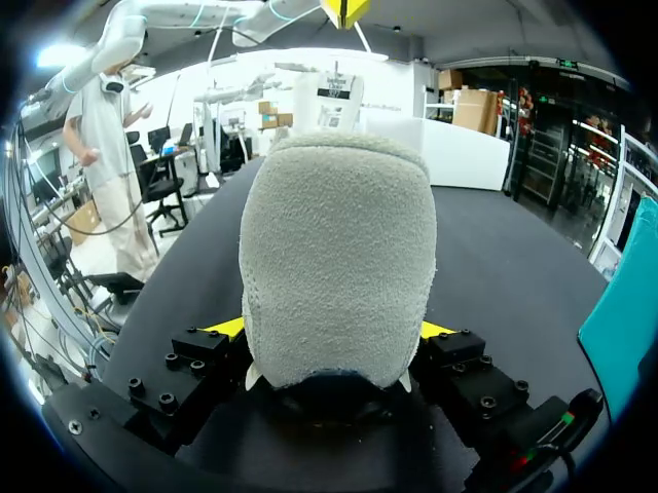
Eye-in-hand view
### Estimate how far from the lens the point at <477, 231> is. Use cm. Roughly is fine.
Roughly 26 cm

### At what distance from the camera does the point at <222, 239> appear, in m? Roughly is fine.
Roughly 0.23 m

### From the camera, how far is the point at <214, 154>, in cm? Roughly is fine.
Roughly 176 cm

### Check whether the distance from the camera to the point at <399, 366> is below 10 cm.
Yes

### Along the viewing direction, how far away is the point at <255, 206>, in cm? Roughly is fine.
Roughly 6 cm

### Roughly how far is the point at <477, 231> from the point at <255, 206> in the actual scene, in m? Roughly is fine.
Roughly 0.31 m

